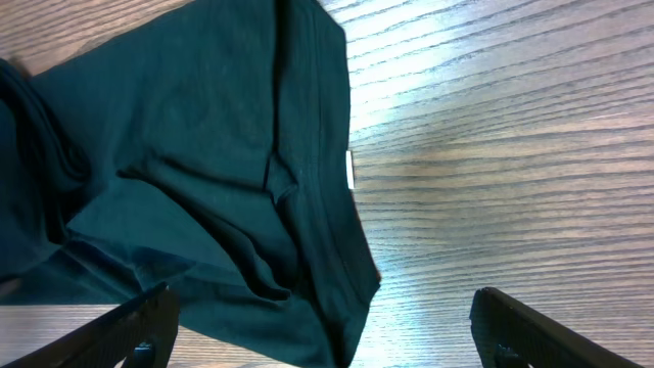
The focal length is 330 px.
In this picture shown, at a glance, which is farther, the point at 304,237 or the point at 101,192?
the point at 101,192

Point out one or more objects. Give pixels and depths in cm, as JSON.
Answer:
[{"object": "table", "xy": [480, 153], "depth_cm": 20.4}]

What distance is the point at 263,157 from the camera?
0.231m

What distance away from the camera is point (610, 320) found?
0.686 feet

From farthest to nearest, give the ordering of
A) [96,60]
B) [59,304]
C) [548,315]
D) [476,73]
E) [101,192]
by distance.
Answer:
[59,304] > [101,192] > [96,60] > [548,315] > [476,73]

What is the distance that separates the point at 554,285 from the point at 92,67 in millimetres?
362

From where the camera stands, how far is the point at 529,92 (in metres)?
0.191

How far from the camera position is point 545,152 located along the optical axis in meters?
0.196

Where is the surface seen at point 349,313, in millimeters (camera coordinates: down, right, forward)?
(96, 19, 244)

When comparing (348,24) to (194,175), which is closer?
(348,24)

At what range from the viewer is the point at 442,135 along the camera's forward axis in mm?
207

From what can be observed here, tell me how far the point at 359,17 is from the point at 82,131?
0.766 ft

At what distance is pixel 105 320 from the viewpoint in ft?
0.227

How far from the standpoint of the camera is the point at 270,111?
224 millimetres

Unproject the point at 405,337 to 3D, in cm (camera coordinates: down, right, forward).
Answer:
(11.5, 6.0, 24.5)

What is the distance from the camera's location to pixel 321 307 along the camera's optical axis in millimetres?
244

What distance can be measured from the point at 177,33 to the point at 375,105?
14.5 centimetres

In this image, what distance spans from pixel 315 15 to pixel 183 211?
16.6 centimetres
